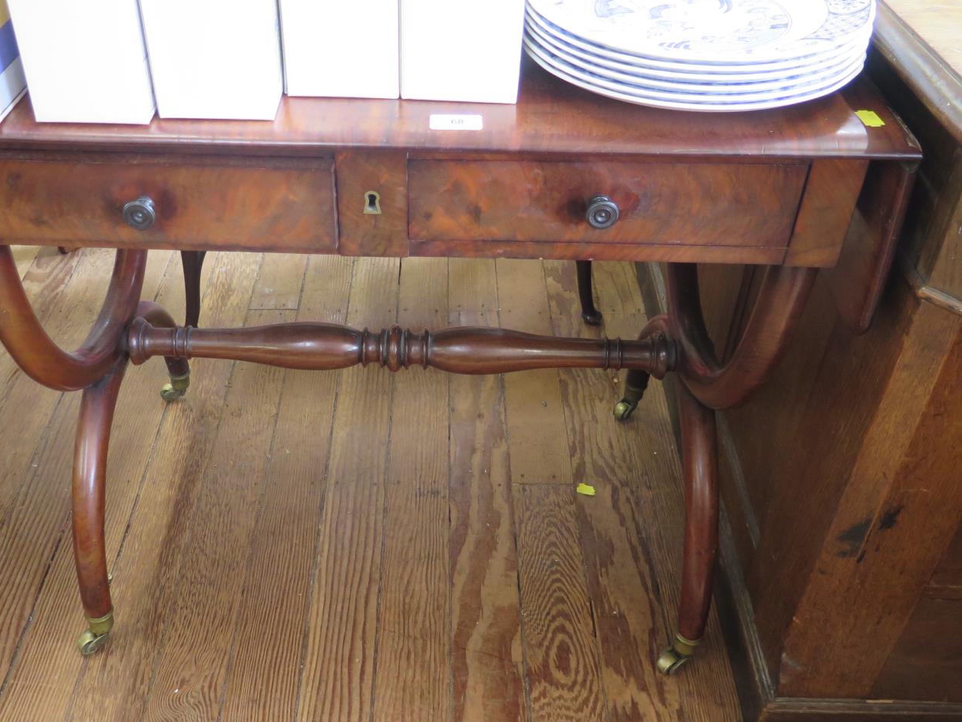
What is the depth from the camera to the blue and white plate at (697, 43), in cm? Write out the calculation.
Edge pixels: (523, 43), (868, 43)
Real span across the view ≈ 31.4 cm
Span in pixels = 868 − 523 = 345 px
Focal length ≈ 970 px
Distance from the camera = focal length × real span ÷ span in pixels = 970 × 31.4 ÷ 345 = 88.3 cm
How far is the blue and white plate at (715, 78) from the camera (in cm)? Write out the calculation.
Edge pixels: (525, 53), (859, 72)
Real span across the view ≈ 30.7 cm
Span in pixels = √((859 − 525)² + (72 − 53)²) = 335 px
Distance from the camera = focal length × real span ÷ span in pixels = 970 × 30.7 ÷ 335 = 88.9 cm
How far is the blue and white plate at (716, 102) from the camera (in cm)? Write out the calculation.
Edge pixels: (526, 53), (859, 73)
Real span across the view ≈ 31.1 cm
Span in pixels = √((859 − 526)² + (73 − 53)²) = 334 px
Distance from the camera = focal length × real span ÷ span in pixels = 970 × 31.1 ÷ 334 = 90.3 cm
